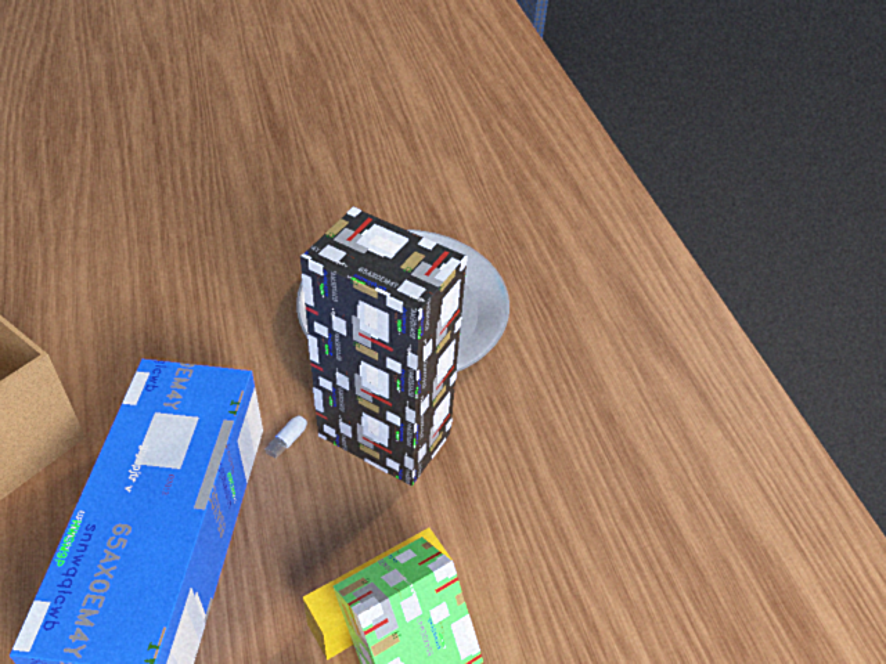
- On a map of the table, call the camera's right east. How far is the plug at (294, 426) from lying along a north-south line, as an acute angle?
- around 29°
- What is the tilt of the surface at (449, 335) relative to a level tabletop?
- around 90°
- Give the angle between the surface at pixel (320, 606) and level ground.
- around 0°
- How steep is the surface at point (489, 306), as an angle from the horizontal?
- around 24°
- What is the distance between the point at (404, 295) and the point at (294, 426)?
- around 23 cm
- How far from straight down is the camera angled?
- around 42°
